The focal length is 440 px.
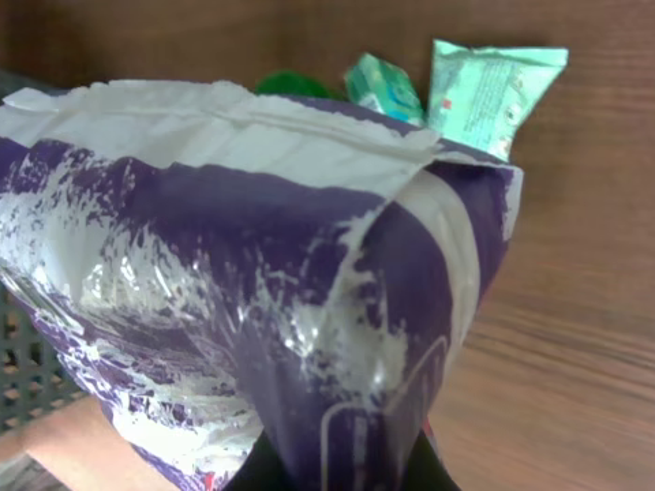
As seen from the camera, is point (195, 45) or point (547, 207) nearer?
point (547, 207)

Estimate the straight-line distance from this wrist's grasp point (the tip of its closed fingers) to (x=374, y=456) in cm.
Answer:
3.4

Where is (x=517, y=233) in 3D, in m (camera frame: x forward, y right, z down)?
(0.295, 0.129, -0.008)

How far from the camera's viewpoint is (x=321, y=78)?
1.247ft

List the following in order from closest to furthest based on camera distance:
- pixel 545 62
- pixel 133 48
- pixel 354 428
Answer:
pixel 354 428
pixel 545 62
pixel 133 48

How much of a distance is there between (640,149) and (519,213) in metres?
0.08

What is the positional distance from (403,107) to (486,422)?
0.756 feet

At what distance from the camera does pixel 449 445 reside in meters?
0.33

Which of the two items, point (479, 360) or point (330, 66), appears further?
point (330, 66)

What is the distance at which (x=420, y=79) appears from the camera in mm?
328

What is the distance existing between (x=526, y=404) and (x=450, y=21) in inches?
10.79

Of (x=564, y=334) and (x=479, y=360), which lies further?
(x=479, y=360)

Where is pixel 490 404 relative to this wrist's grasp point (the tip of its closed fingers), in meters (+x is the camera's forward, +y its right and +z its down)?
(0.218, 0.114, 0.079)

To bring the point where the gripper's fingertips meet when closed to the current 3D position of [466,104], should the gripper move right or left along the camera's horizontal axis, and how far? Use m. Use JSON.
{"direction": "right", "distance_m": 0.082}

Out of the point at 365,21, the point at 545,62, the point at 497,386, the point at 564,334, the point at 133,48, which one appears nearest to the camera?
the point at 545,62

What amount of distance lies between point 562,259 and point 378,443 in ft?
0.86

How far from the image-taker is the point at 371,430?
0.206 feet

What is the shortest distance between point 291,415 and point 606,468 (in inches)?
11.77

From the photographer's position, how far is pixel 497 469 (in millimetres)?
313

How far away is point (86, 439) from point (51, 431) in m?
0.12

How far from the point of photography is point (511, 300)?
30.0 centimetres

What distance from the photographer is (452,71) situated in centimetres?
27.7

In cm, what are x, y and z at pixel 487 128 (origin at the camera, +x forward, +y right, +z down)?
(26.0, 9.5, -6.9)

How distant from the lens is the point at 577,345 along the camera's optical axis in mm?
278

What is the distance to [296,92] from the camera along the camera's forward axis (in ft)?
0.94

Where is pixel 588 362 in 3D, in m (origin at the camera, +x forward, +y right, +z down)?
(0.275, 0.166, 0.074)

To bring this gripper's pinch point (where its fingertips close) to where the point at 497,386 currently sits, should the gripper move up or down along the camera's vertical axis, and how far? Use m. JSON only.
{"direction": "down", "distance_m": 0.065}
